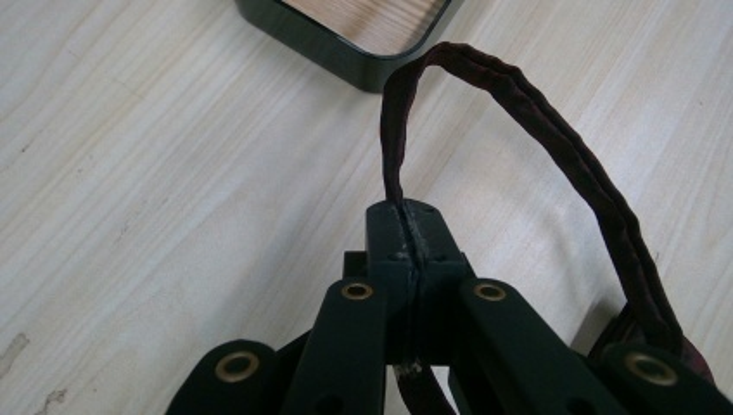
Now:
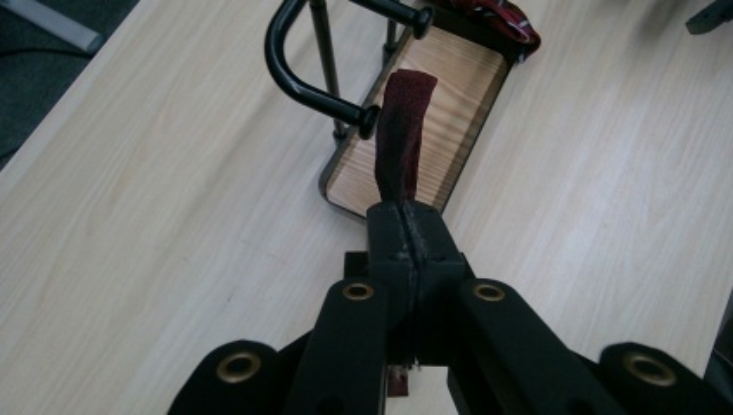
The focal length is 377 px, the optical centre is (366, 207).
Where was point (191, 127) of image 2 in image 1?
out of view
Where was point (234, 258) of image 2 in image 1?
[48, 78]
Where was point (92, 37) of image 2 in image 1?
out of view
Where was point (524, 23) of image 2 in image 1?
out of view
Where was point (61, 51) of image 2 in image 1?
out of view
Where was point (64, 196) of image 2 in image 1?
out of view
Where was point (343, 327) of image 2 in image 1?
on the gripper
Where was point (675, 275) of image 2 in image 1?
out of view
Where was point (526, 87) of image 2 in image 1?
out of view
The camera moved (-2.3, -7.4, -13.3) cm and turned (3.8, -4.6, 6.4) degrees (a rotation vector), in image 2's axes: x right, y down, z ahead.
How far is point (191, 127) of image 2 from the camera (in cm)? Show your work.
In image 1: out of view, so can't triangulate
Depth: about 35.1 cm
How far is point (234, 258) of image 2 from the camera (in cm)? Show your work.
In image 1: (48, 78)
Lens distortion: small
With the camera's turn undone = (48, 78) rotated by (-3.8, 4.6, -6.4) degrees = (91, 144)
Disparity in x = 91 - 234 = -143 px
Pixels from centre = 91 - 366 = -275 px
Depth = (focal length * move right - pixels from centre * move ahead) / disparity = (377 * (-2.3) - (-275) * (-13.3)) / (-143) = (-867.1 - 3657.5) / (-143) = -4524.6 / (-143) = 31.6 cm
